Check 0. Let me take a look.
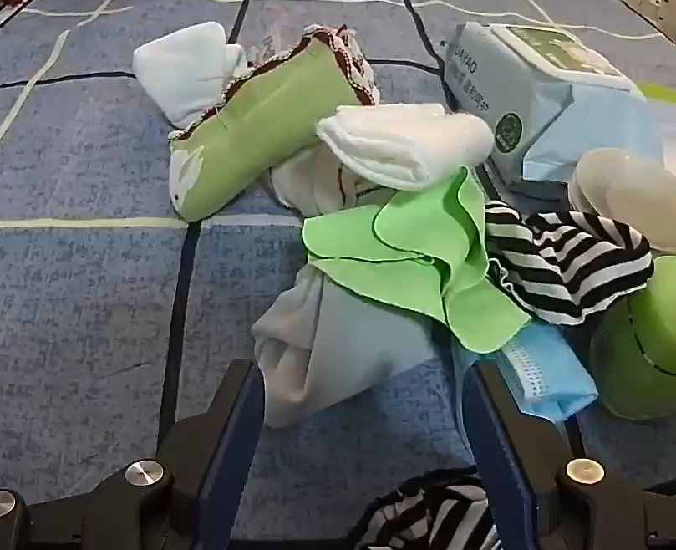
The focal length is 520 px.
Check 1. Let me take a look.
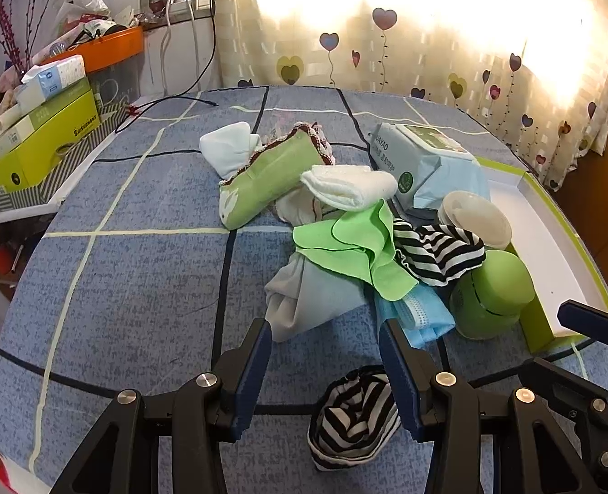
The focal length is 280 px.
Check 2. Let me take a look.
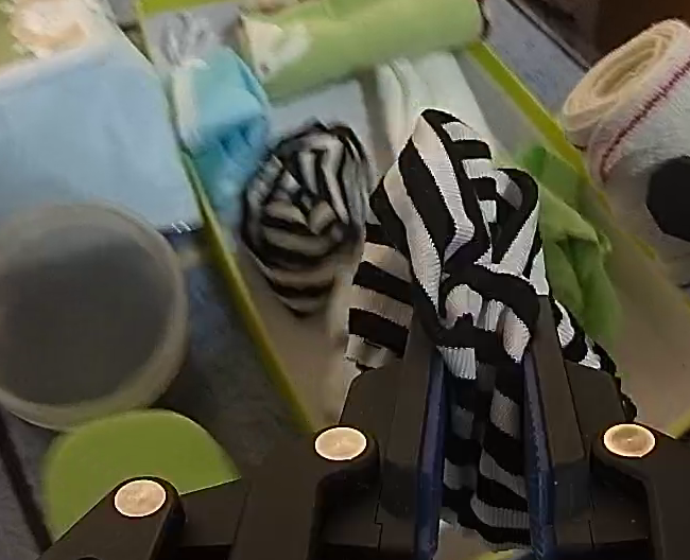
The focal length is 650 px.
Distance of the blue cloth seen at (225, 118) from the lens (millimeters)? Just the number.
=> 228
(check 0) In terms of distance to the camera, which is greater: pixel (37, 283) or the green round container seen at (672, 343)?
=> pixel (37, 283)
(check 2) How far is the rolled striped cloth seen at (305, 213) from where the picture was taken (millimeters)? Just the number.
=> 241
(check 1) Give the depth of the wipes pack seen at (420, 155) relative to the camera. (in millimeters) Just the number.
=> 256
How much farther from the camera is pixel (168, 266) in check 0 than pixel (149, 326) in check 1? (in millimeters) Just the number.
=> 51
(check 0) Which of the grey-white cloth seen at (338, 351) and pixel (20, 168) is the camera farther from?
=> pixel (20, 168)
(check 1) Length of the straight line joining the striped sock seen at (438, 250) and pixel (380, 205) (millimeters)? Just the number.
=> 52
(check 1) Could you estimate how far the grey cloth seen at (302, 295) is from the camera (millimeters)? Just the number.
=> 164
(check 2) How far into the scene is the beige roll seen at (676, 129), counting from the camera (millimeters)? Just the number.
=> 131
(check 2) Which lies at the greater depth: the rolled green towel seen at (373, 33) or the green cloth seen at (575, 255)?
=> rolled green towel
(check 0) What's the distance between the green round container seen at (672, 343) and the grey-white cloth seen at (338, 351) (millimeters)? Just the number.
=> 123
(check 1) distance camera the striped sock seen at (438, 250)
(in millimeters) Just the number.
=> 177
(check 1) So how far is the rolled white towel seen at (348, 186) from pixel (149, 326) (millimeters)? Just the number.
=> 178
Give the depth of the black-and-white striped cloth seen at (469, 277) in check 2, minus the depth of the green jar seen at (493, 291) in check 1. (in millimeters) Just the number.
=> -45
